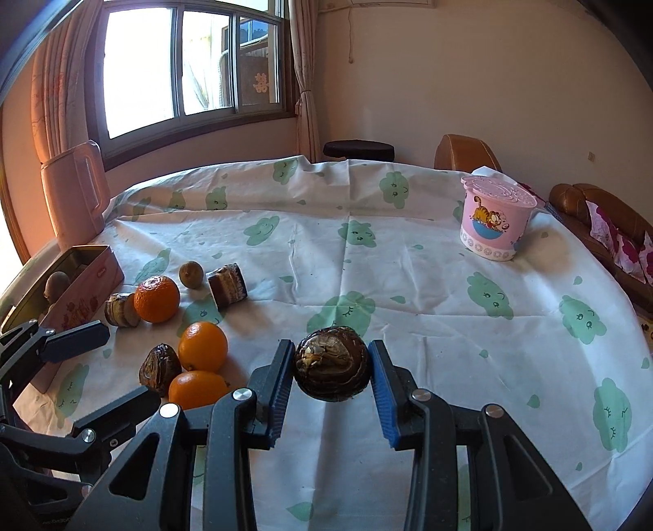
**In the real world, how wide is the dark brown round fruit at (332, 366), in inches? Answer in JSON.**
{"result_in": 1.4}

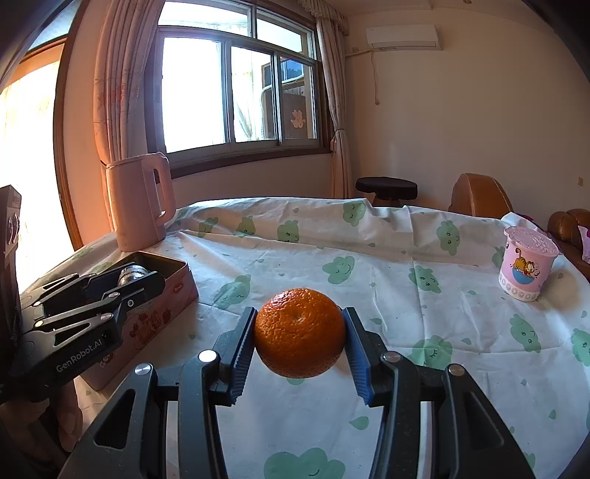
**In the real world, how wide is the big orange at (299, 330), in inches? Answer in JSON.**
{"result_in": 1.6}

